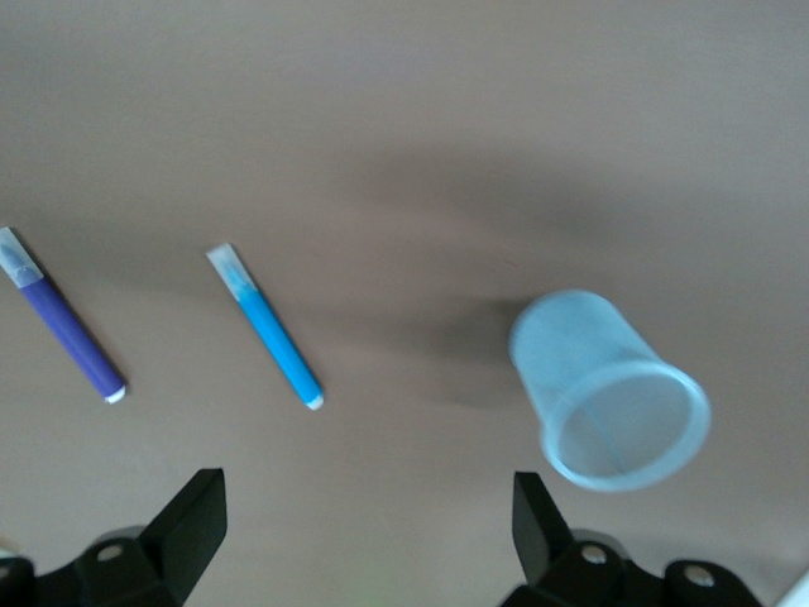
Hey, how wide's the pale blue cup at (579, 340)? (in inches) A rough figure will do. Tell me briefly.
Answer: The width of the pale blue cup at (579, 340) is 3 inches.
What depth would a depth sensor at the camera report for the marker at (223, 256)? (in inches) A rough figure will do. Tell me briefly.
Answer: In this image, the depth of the marker at (223, 256) is roughly 12 inches.
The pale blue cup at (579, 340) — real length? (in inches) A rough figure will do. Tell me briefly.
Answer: The maximum extent of the pale blue cup at (579, 340) is roughly 5 inches.
